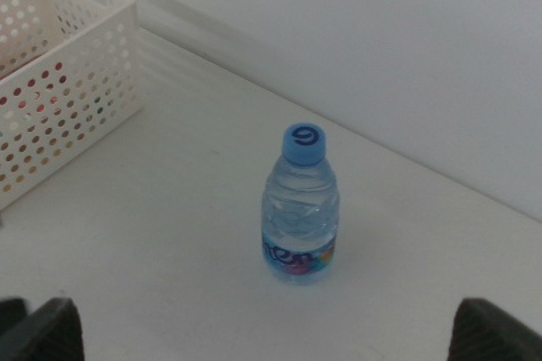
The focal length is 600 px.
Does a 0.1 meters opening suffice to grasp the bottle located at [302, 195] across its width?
Yes.
